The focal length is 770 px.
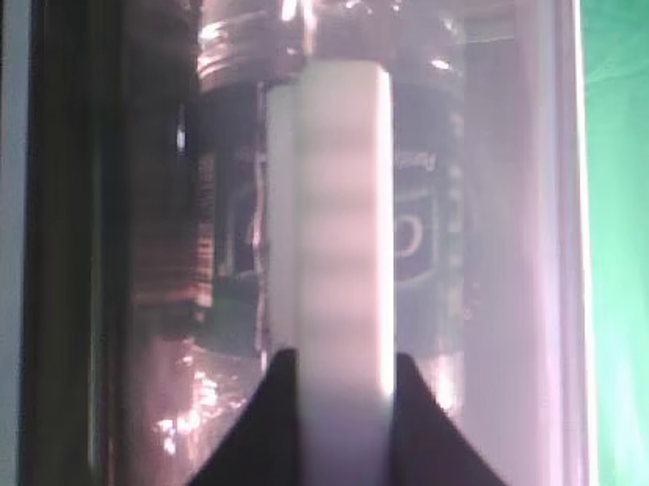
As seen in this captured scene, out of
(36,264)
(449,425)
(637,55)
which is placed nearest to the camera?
(449,425)

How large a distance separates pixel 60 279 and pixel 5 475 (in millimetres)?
68

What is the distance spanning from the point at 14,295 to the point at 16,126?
0.193 ft

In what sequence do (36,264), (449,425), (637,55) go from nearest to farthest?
(449,425)
(36,264)
(637,55)

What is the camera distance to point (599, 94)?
1.432 feet

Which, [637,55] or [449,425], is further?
[637,55]

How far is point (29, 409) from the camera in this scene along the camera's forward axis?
27.3cm

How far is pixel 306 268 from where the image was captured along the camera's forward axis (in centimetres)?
9.7

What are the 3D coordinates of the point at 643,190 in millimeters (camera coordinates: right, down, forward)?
(181, -30, 433)

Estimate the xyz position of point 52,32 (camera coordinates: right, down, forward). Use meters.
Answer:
(-0.097, -0.075, 0.273)

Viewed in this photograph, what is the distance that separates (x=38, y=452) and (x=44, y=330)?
0.136 feet

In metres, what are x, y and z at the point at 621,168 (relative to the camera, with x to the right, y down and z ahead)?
(0.169, -0.043, 0.435)

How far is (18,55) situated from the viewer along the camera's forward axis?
272mm

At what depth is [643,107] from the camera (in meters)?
0.433

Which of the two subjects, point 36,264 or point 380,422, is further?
point 36,264

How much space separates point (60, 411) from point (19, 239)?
0.062 metres

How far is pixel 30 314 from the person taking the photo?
0.892ft

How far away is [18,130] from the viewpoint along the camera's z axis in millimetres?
270

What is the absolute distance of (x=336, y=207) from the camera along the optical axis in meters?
0.097

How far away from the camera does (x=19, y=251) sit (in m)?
0.271

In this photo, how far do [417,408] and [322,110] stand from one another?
0.039 meters

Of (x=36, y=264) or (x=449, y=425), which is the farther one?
(x=36, y=264)
